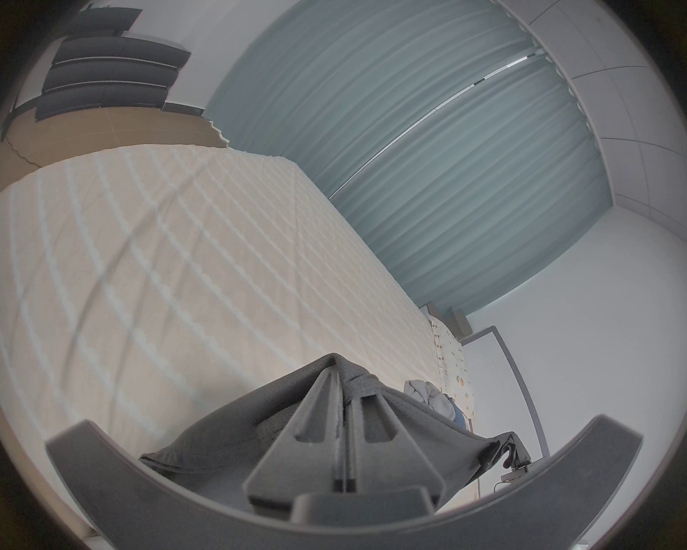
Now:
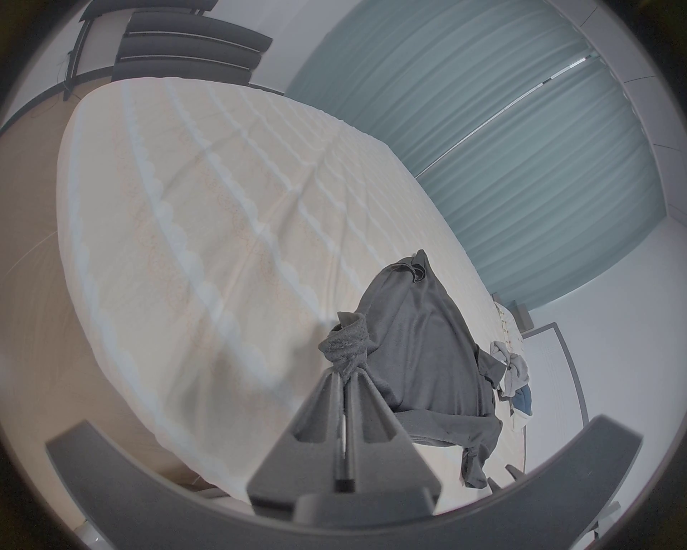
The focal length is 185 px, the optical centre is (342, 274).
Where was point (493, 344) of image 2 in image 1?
[408, 383]
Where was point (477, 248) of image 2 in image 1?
[403, 263]
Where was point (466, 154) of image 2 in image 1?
[386, 167]
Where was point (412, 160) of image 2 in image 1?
[329, 177]
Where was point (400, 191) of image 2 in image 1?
[274, 232]
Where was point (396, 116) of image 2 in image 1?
[312, 130]
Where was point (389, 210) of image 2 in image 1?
[223, 281]
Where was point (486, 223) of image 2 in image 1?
[411, 236]
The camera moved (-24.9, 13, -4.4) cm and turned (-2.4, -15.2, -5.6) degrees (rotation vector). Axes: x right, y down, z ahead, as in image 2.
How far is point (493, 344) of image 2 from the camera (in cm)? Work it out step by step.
Same point in image 1: (408, 383)
Lens distortion: too large to triangulate
Depth by eye ≈ 58.1 cm
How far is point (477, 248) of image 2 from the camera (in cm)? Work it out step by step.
Same point in image 1: (403, 263)
Lens distortion: too large to triangulate
Depth by eye ≈ 137.8 cm
